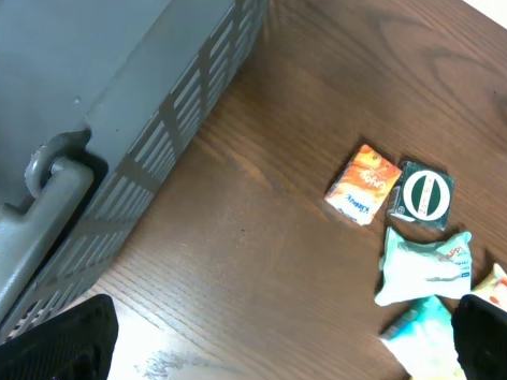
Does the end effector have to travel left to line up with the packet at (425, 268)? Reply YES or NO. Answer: NO
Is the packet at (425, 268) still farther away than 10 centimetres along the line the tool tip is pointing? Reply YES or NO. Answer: YES
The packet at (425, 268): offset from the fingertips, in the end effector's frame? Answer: right by 15.1 centimetres, down by 16.1 centimetres, forward by 22.3 centimetres
